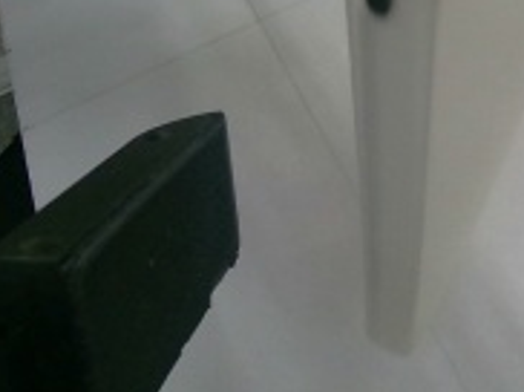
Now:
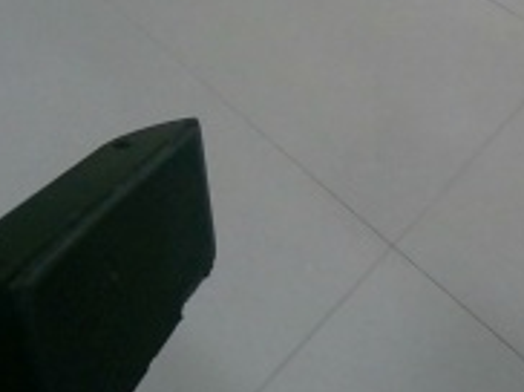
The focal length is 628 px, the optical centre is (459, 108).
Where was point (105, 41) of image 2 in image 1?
[395, 344]
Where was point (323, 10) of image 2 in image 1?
out of view
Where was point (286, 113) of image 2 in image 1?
out of view
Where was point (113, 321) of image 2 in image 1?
on the gripper
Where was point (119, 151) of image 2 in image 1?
on the gripper
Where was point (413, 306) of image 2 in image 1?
out of view
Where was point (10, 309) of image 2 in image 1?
on the gripper
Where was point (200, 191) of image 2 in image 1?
on the gripper
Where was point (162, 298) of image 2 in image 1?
on the gripper
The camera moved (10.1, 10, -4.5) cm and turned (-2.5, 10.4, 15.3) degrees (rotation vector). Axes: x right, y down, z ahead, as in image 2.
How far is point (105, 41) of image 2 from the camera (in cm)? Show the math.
In image 1: (395, 344)
Lens distortion: small
Corrected for the turn = (395, 344) rotated by (2.5, -10.4, -15.3) degrees = (343, 343)
Disparity in y = 343 - 41 = 302 px
Pixels from centre = 343 - 108 = 235 px
Depth = (focal length × move down - pixels from centre × move ahead) / disparity = (628 × 10 - 235 × (-4.5)) / 302 = (6280 - (-1057.5)) / 302 = 7337.5 / 302 = 24.3 cm
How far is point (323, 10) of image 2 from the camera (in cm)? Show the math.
In image 1: out of view, so can't triangulate
Depth ≈ 24.0 cm
